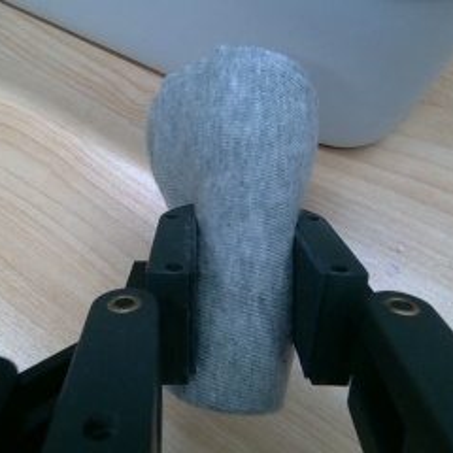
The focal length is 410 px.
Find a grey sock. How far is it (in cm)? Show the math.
Location: (231, 127)
Opposite edges: (232, 48), (232, 410)
Size in the image = 410 - 48 = 362 px
Real size: about 7.7 cm
Depth = focal length * real size / size in the image = 410 * 7.7 / 362 = 8.7 cm
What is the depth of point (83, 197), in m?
0.169
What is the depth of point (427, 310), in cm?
6.8
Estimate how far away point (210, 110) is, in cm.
8.9
